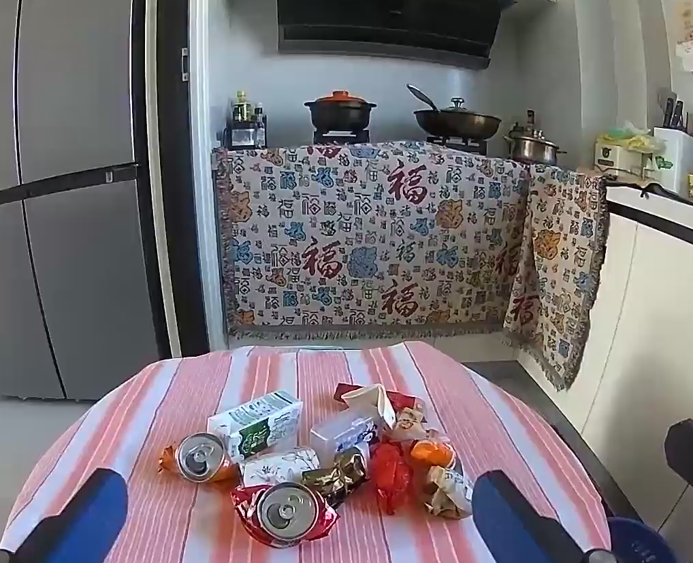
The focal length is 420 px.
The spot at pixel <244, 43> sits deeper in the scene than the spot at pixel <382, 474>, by 111cm.
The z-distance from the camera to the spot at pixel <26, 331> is 112cm.
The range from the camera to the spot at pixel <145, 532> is 31cm.
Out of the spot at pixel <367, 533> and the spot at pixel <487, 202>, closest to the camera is the spot at pixel <367, 533>.
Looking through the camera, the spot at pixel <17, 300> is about 108cm away.
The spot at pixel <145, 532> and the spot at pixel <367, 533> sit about 22cm from each other.
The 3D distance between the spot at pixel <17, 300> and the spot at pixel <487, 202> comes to 156cm.
